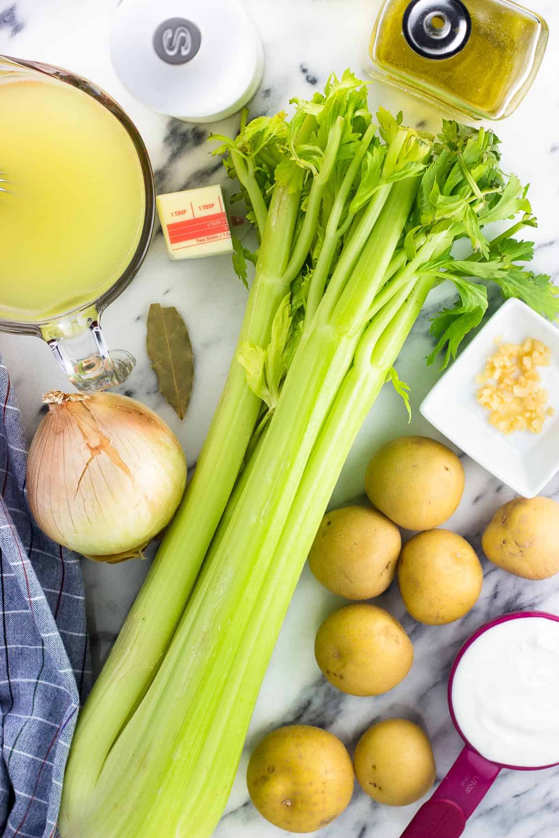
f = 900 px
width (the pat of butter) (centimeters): 3.4
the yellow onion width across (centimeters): 7.3
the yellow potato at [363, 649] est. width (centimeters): 4.1
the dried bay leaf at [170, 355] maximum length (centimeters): 5.8
